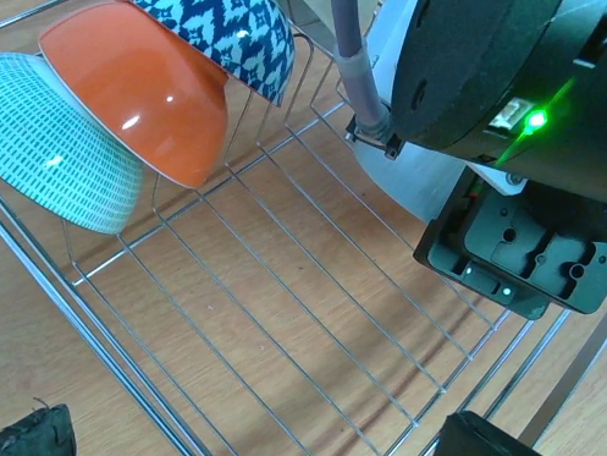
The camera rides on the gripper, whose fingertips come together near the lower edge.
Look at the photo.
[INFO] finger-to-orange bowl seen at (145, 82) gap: 0.182 metres
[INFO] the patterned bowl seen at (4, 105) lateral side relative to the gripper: Left
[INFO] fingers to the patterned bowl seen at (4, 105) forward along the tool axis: 0.140 metres
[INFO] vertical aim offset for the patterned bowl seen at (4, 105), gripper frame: Up 0.046 metres
